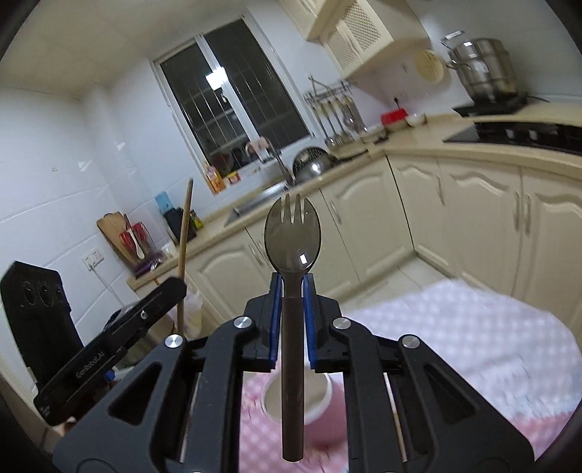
Q1. delta depth the surface at column 275, row 133 vs the surface at column 235, row 290 (m)? A rough figure will do.
A1. It's 0.4 metres farther away.

Q2. which one closer to camera, the surface at column 464, row 229 or the surface at column 237, row 334?
A2. The surface at column 237, row 334 sits closer.

Q3. What's the length of the vector from the surface at column 247, row 91 to the surface at column 237, row 334 (m)? A rough figure will do.
A3. About 1.8 metres.

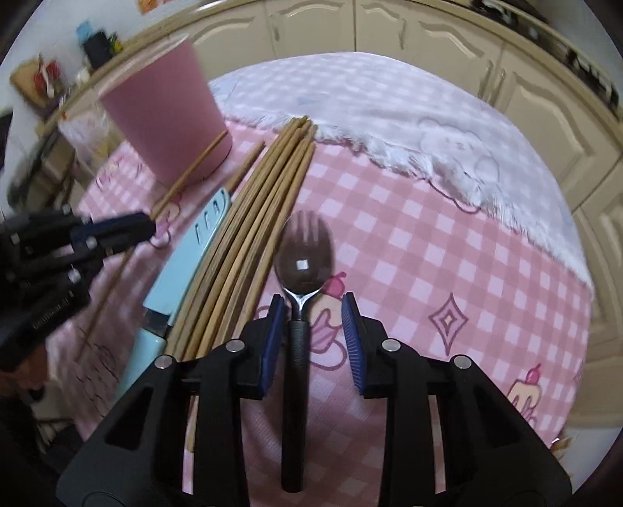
Q4. which one closer to camera, the surface at column 343, row 408 or the surface at column 236, row 270?
A4. The surface at column 343, row 408 sits closer.

Q5. What's the length of the vector from the surface at column 436, row 338 to the surface at column 244, row 375 (m)? A rough figure will do.
A5. About 0.1 metres.

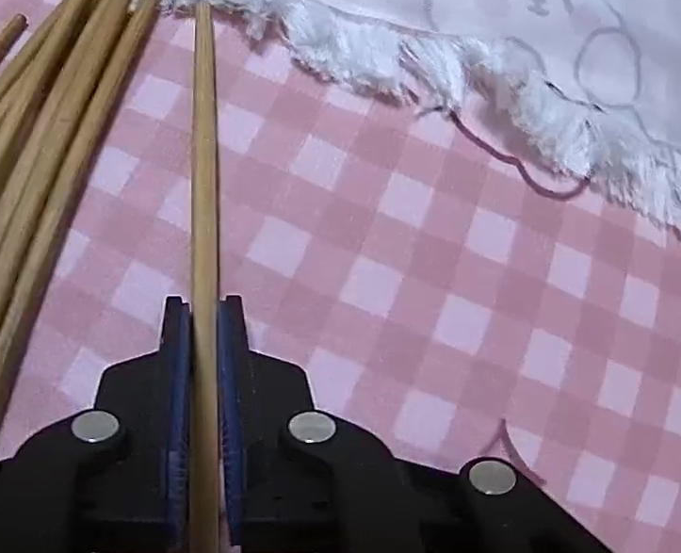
Q6. which one closer to camera, the surface at column 593, row 505 or the surface at column 72, row 419?
A6. The surface at column 72, row 419 sits closer.

Q7. What's the length of the vector from the surface at column 323, row 416 to the surface at column 67, row 188 (m)? A rough figure will do.
A7. About 0.1 metres.

